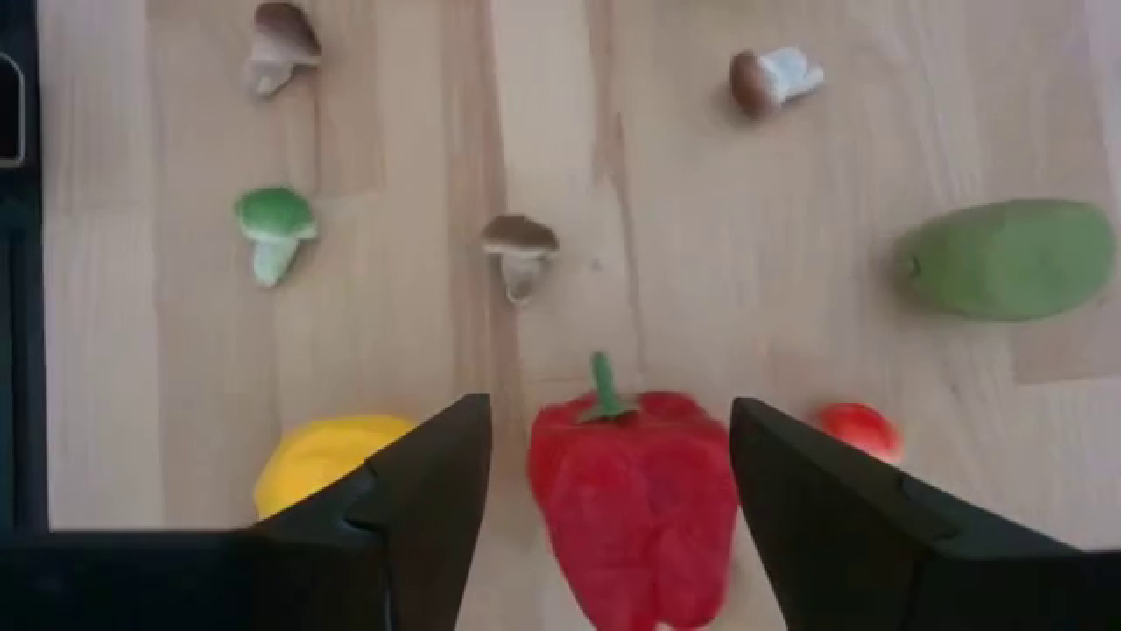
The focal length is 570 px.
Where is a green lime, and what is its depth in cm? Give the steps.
Location: (1008, 258)
Edges: (1004, 202), (1004, 321)
Apparent size = 321 - 202 = 119 px
Real size ≈ 4.0 cm
Distance from the camera = focal length · real size / apparent size = 570 · 4.0 / 119 = 19.2 cm
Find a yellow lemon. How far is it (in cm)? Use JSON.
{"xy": [324, 460], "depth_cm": 17.6}
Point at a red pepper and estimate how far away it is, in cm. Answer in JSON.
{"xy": [633, 500], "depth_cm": 15.0}
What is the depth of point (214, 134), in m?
0.23
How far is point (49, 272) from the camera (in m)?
0.22
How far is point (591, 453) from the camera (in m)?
0.15
